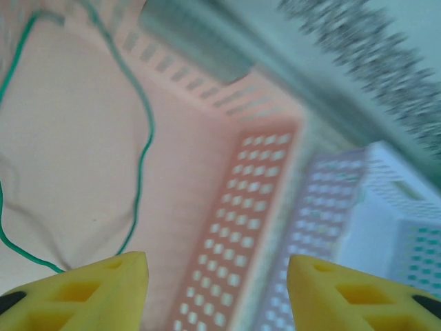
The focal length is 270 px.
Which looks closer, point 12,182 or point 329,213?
point 12,182

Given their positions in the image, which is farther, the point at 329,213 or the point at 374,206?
the point at 374,206

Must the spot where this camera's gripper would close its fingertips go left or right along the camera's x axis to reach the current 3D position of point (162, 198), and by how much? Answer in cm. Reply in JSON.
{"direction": "left", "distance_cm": 4.9}

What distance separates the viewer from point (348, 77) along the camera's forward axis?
33.0cm

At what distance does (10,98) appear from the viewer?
18.9cm

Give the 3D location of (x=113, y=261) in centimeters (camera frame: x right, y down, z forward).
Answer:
(-3.1, 2.9, 8.3)

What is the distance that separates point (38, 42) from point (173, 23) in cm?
10.4

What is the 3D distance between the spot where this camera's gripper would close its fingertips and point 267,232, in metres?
0.118

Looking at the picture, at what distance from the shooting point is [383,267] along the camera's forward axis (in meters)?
0.422

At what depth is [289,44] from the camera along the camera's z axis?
30.9 cm

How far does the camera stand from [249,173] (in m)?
0.244

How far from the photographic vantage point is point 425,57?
0.867 ft

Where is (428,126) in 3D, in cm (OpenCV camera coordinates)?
(29.2, -5.6, 36.8)

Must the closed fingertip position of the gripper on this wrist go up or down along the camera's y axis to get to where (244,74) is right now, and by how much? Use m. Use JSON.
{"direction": "up", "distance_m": 0.102}

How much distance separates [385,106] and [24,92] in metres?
0.399

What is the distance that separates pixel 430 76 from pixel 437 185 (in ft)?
0.969

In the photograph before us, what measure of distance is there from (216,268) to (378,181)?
0.825 ft

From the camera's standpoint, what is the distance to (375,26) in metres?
0.252

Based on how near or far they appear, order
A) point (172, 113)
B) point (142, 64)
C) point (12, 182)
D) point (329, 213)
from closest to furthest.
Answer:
point (12, 182), point (142, 64), point (172, 113), point (329, 213)

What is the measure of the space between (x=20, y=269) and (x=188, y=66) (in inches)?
7.67

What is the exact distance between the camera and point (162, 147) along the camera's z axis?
0.243 m

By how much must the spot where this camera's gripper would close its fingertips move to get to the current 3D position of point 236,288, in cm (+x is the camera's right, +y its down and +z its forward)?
(1.4, 5.4, 10.3)

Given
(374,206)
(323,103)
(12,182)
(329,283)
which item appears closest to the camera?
(329,283)

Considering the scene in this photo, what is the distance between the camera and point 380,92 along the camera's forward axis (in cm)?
33.3

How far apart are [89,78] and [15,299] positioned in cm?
18.9

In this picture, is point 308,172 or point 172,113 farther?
point 308,172

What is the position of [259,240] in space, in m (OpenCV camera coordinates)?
(0.033, 0.054, 0.203)
